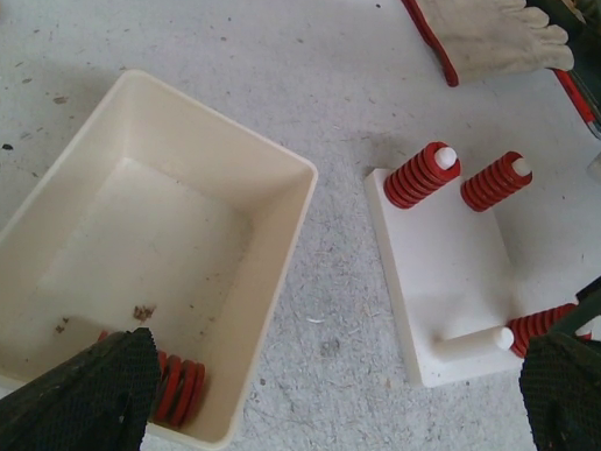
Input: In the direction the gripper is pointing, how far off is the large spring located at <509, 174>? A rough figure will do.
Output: About 252 millimetres
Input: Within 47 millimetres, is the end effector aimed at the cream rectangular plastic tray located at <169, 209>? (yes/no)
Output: No
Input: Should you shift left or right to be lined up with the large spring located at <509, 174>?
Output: Right
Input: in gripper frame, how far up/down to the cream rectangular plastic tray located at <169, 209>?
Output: Down by 49 millimetres
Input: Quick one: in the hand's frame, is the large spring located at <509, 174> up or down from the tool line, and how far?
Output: Down by 61 millimetres
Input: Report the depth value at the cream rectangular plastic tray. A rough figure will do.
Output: About 269 millimetres
